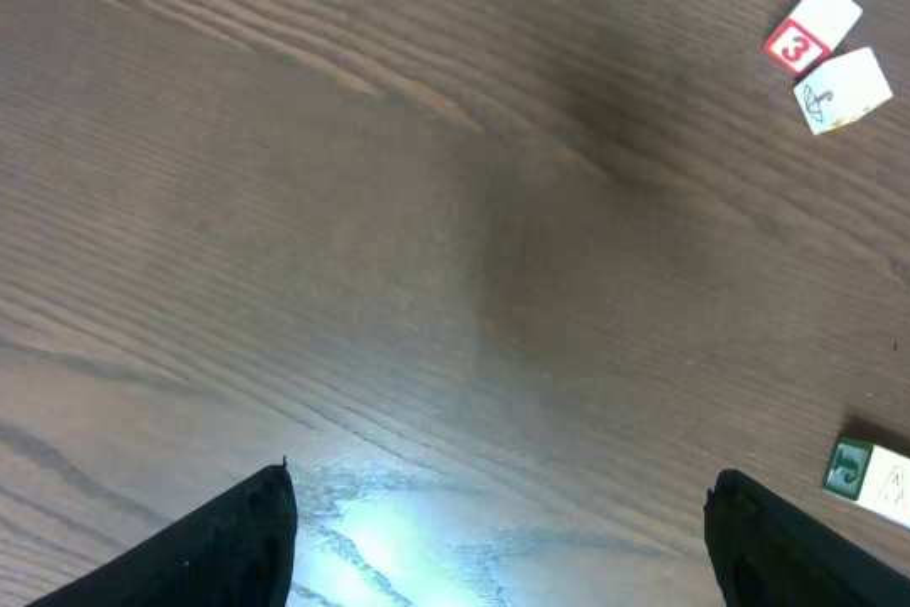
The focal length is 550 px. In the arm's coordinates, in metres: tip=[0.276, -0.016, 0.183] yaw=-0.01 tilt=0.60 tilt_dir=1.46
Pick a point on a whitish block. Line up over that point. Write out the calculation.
Whitish block: at (841, 91)
Spot straight below the gripper: (474, 420)
Offset right in the picture ~ 0.189 m
Offset up in the picture ~ 0.172 m
Picture right, in the arm's axes = (cos(yaw), sin(yaw)) = (cos(-0.01), sin(-0.01)) = (1.000, -0.010)
Picture up, in the arm's axes = (-sin(yaw), cos(yaw)) = (0.010, 1.000)
Move = offset right * picture right + offset up * picture up = 0.189 * (1.000, -0.010) + 0.172 * (0.010, 1.000) = (0.191, 0.170) m
Target = tip + move = (0.276, -0.016) + (0.191, 0.170) = (0.467, 0.154) m
Distance to move = sqrt(0.191**2 + 0.170**2) = 0.256 m
Lined up to begin with (within 0.02 m)? 0.256 >= 0.02, so no
